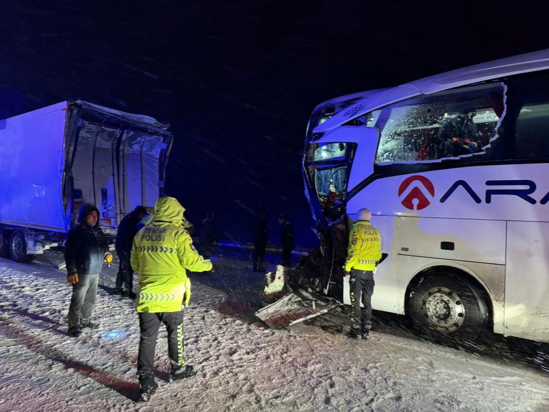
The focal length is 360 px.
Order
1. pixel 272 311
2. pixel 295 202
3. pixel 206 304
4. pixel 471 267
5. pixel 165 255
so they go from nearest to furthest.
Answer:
pixel 165 255, pixel 471 267, pixel 272 311, pixel 206 304, pixel 295 202

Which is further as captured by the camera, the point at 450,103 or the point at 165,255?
the point at 450,103

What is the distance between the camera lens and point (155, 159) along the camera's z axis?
10.0 meters

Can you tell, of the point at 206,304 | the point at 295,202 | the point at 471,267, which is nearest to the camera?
the point at 471,267

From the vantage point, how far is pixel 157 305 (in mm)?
3133

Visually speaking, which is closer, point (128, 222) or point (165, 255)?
point (165, 255)

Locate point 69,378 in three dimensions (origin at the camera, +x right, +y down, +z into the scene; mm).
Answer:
(-2022, 1697, 3512)

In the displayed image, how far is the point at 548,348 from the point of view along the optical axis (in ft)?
16.4

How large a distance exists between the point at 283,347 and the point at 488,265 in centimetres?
275

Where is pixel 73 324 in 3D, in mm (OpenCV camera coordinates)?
(-2587, 1528, 4578)

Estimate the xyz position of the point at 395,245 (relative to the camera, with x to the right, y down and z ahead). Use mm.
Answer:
(1738, 566, 5137)

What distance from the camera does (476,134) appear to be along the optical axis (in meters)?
4.61

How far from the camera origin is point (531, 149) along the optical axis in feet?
13.8

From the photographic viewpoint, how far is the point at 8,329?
4.79 meters

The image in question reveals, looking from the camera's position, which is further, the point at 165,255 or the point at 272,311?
the point at 272,311

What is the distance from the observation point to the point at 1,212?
10492mm

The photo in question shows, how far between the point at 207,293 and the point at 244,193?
15.7 metres

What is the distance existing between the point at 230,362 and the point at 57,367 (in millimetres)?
1810

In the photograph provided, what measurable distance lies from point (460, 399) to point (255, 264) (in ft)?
23.7

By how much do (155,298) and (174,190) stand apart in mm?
21664

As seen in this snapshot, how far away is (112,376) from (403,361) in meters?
3.18

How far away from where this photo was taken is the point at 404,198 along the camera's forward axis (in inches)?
198

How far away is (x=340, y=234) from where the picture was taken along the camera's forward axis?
5625 millimetres
